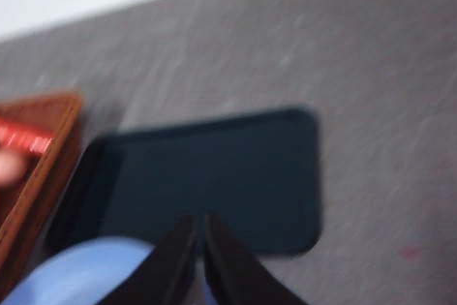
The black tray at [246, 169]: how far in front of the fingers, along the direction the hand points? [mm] 258 mm
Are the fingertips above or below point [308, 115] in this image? below
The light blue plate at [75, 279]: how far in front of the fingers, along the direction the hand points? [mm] 208 mm
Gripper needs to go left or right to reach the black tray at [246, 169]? right
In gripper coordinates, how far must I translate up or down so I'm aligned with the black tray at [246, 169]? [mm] 118 mm down
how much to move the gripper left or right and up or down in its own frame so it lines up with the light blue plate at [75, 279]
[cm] 10.9 cm left, then 20.0 cm down
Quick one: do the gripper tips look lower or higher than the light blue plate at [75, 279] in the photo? higher
